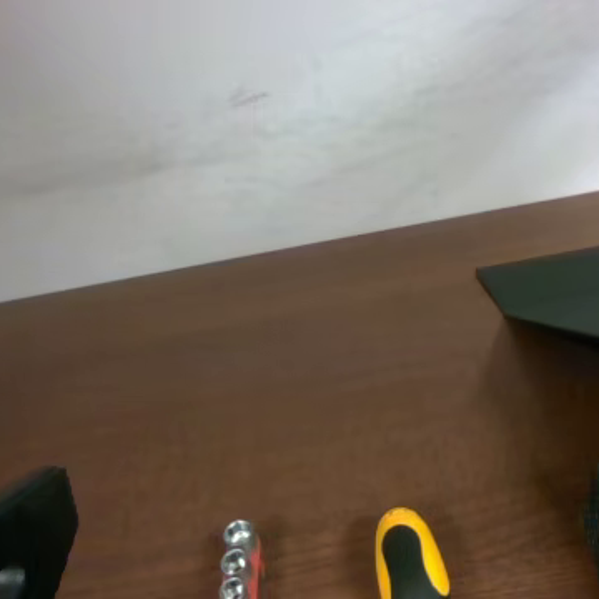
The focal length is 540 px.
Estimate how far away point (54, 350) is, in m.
0.516
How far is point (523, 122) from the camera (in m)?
0.584
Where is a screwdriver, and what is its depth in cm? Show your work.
Location: (410, 568)
Opposite edges: (376, 553), (440, 553)
Span in pixels = 440 - 376 = 64 px
True span: about 2.8 cm
Distance from the camera = focal length * true span / span in pixels = 540 * 2.8 / 64 = 23.6 cm
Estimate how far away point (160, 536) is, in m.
0.305
